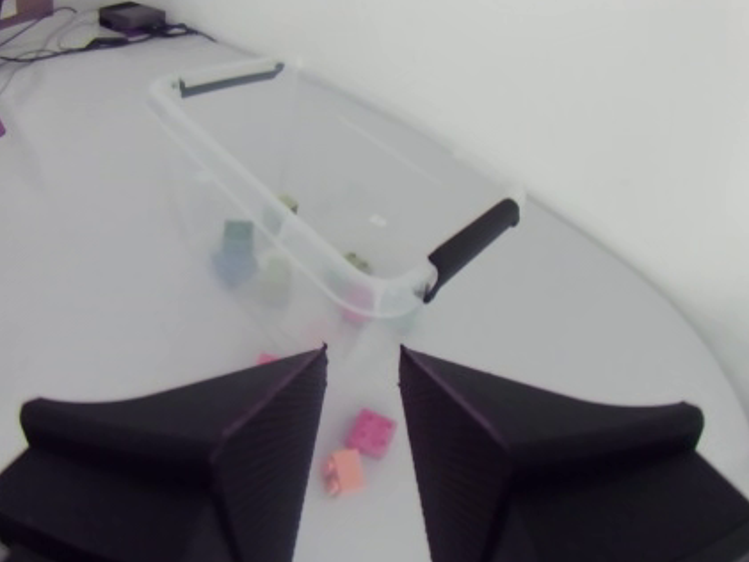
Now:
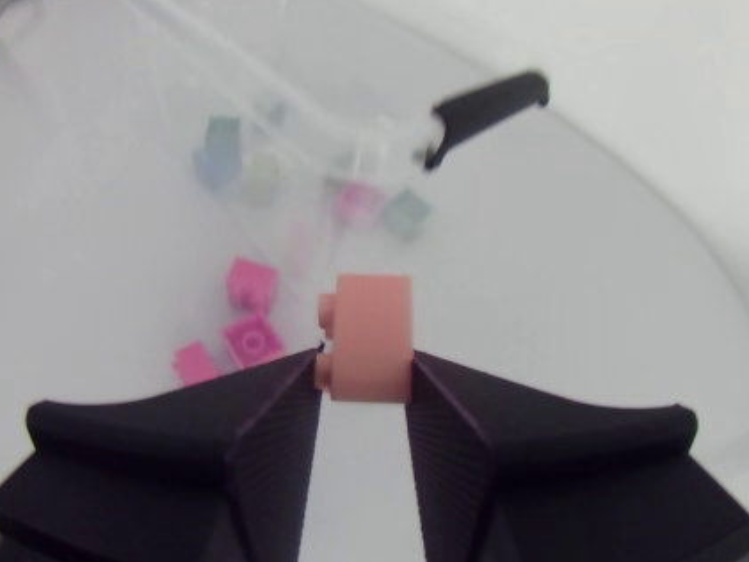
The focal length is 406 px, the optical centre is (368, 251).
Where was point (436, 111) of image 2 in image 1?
[429, 258]
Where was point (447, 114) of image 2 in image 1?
[437, 260]
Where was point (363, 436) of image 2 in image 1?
[371, 497]
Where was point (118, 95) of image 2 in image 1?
[134, 186]
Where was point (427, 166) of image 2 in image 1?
[426, 299]
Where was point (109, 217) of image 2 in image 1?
[137, 308]
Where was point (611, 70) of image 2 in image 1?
[582, 155]
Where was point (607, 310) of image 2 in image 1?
[579, 380]
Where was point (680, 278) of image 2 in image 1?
[649, 342]
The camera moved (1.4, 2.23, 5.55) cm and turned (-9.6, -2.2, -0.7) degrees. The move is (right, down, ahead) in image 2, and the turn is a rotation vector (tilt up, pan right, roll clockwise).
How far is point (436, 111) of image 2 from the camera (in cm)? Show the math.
Same point in image 1: (429, 258)
Lens distortion: too large to triangulate
Depth ≈ 14.3 cm
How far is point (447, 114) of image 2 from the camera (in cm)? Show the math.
Same point in image 1: (437, 260)
Lens distortion: too large to triangulate
Depth ≈ 14.4 cm
